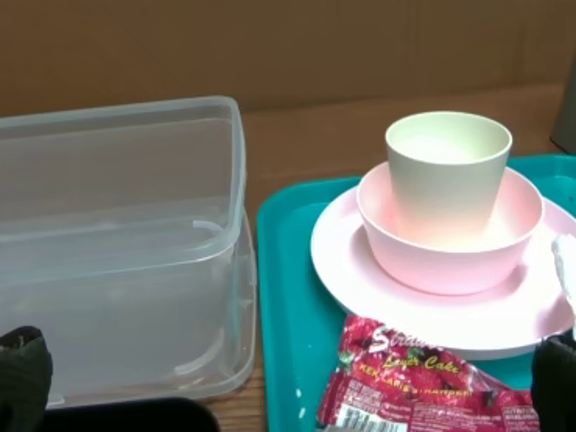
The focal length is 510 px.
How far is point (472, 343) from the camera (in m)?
0.28
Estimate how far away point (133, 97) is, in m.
0.60
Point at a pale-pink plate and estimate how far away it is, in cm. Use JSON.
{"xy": [491, 323], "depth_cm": 29.6}
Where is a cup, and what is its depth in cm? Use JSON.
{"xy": [446, 145], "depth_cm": 34.3}
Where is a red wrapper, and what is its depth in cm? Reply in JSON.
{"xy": [408, 395], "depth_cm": 25.7}
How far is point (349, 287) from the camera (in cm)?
32.4
